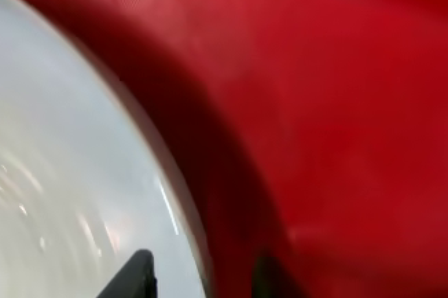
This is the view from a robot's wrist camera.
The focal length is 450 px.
Operator: what sideways move puts the gripper in line with the white plate at (37, 191)? Answer in m.
Robot: 0.045 m left
Operator: How far forward is the white plate at (37, 191), measured from the fingertips along where the gripper points? Answer in m.
Robot: 0.029 m
